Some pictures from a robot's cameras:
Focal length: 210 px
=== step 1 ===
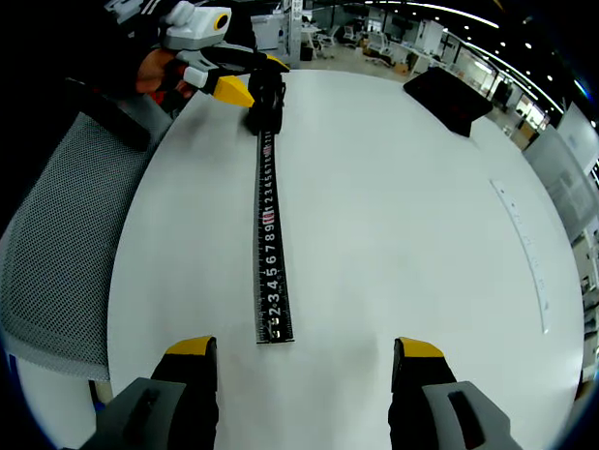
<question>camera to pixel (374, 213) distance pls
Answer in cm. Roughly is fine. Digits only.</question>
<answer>19</answer>
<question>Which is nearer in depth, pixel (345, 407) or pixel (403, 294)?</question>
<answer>pixel (345, 407)</answer>
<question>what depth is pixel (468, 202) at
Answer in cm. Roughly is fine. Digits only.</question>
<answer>21</answer>
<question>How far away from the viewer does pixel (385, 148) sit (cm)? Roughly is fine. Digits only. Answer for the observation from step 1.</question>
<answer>25</answer>
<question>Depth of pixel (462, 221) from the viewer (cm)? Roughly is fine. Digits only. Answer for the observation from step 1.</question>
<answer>19</answer>
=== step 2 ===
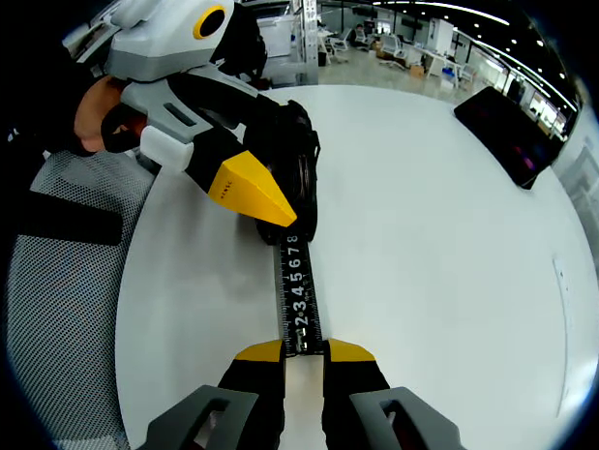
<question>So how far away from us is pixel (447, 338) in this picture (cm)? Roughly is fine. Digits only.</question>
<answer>11</answer>
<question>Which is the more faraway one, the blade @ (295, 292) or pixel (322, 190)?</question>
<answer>pixel (322, 190)</answer>
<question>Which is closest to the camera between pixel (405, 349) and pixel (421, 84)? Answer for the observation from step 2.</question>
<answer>pixel (405, 349)</answer>
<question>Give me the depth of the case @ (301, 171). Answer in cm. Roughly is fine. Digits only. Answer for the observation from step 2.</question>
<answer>13</answer>
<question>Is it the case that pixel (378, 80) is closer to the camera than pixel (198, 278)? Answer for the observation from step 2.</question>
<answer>No</answer>
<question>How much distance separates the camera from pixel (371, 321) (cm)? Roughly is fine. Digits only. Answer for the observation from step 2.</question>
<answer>13</answer>
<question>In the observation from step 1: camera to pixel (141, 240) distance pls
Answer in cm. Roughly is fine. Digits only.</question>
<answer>17</answer>
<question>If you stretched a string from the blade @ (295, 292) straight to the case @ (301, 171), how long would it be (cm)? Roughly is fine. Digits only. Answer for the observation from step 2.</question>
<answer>8</answer>
